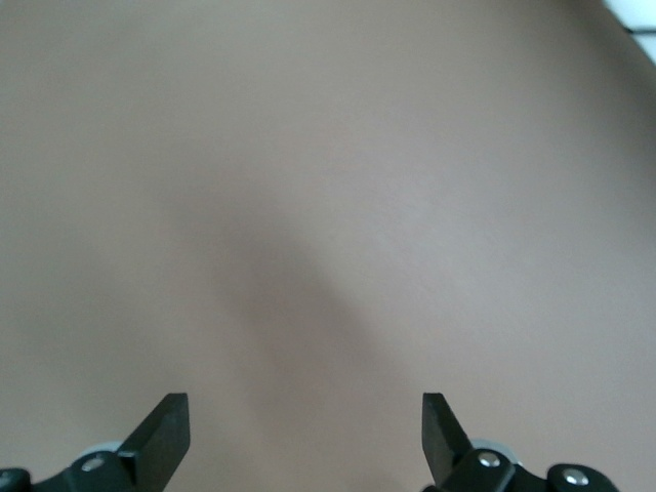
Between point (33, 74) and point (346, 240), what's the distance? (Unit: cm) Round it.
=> About 38 centimetres.
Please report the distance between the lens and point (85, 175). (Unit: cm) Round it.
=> About 42 centimetres.
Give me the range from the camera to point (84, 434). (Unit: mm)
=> About 425 millimetres.
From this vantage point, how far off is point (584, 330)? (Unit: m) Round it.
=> About 0.38 metres.
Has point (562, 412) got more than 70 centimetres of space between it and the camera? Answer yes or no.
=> No.
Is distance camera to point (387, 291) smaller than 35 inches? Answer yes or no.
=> Yes.
